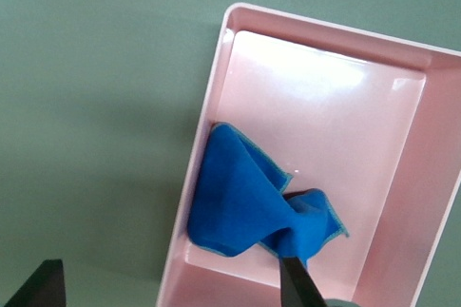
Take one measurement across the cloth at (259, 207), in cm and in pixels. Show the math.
Actual span ≈ 11.8 cm
Endpoints: (225, 255), (285, 173)
Apparent span = sqrt((285 - 225)^2 + (255 - 173)^2) = 102 px
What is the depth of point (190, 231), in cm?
43.1
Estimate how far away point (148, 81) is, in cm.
44.4
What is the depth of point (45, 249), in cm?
49.3
